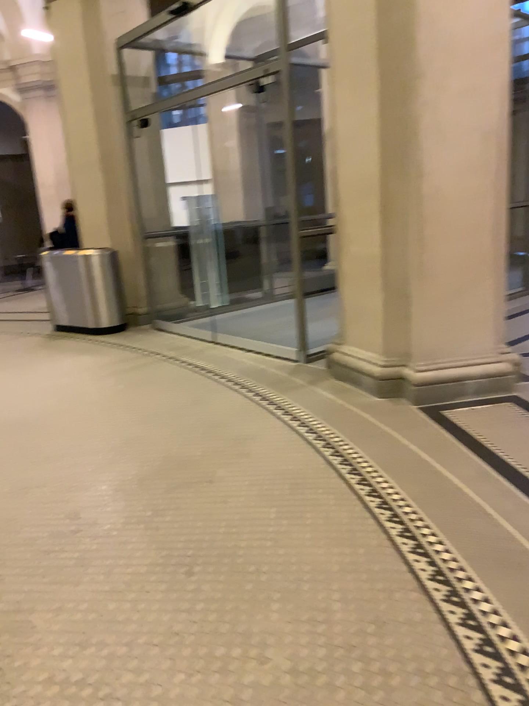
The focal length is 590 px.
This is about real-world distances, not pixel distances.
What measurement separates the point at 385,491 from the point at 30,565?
5.38ft

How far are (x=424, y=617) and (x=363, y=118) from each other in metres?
3.06

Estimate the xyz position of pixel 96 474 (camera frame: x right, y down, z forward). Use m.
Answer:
(-0.93, 0.72, 3.27)

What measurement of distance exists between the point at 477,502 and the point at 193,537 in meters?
1.30

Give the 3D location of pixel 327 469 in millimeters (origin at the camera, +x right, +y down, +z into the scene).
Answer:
(347, 663, 3141)

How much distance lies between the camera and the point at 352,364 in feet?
14.5

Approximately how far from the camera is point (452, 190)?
12.4ft

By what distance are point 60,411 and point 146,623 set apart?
2589mm

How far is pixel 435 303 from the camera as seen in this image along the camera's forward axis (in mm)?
3955

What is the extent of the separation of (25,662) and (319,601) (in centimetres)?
101

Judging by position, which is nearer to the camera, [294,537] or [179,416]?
[294,537]

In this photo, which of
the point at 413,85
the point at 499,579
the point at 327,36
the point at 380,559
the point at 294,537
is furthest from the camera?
the point at 327,36

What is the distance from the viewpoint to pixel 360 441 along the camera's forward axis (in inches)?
136

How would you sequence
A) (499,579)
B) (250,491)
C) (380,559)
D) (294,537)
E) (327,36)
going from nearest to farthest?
(499,579)
(380,559)
(294,537)
(250,491)
(327,36)

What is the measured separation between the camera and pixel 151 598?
86.1 inches

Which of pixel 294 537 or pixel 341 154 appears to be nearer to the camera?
pixel 294 537

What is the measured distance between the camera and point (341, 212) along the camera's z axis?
4242 millimetres

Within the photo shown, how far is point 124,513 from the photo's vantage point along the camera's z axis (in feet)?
9.27

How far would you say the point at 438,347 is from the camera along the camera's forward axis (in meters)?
4.04

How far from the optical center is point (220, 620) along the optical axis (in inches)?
80.6

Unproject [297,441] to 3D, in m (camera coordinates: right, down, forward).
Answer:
(0.21, 0.58, 3.53)

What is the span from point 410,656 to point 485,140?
126 inches

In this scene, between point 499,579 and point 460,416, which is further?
point 460,416
